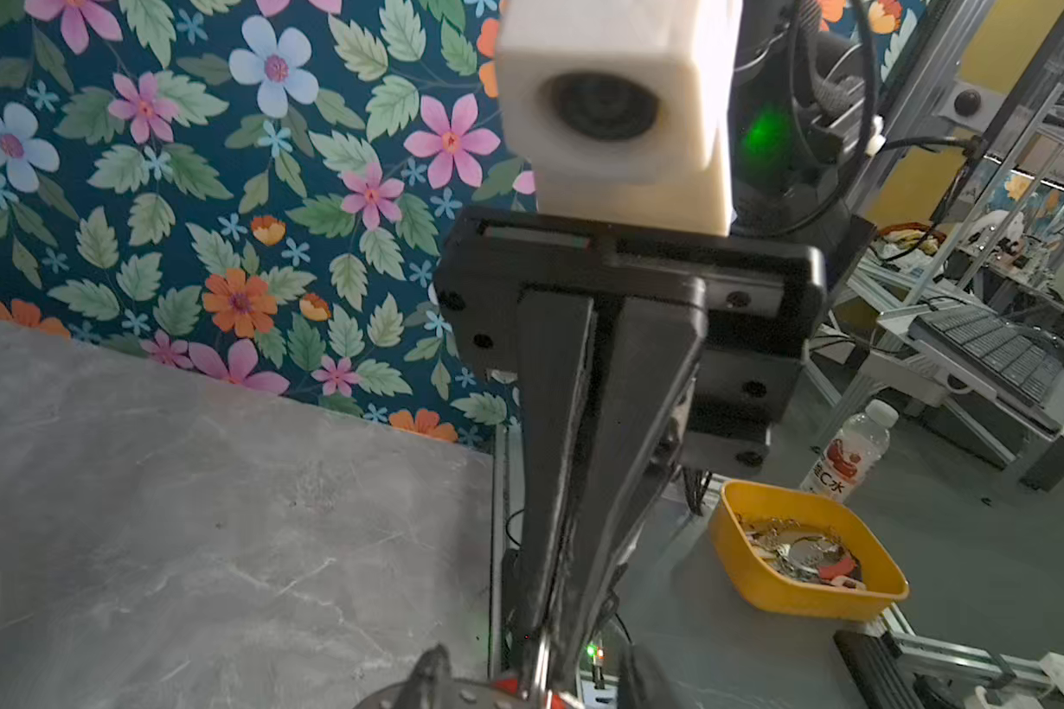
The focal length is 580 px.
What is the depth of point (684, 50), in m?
0.084
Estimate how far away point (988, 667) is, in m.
0.749
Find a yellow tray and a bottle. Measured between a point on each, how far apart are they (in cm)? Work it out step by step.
Yellow tray: at (754, 502), depth: about 81.1 cm
Bottle: at (841, 469), depth: about 87.8 cm
Gap in the image plane: about 15.9 cm
Depth gap = 87.8 - 81.1 = 6.7 cm
Straight-line distance = sqrt(gap in the image plane^2 + depth gap^2) = sqrt(15.9^2 + 6.7^2) = 17.3 cm
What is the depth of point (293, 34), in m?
0.596
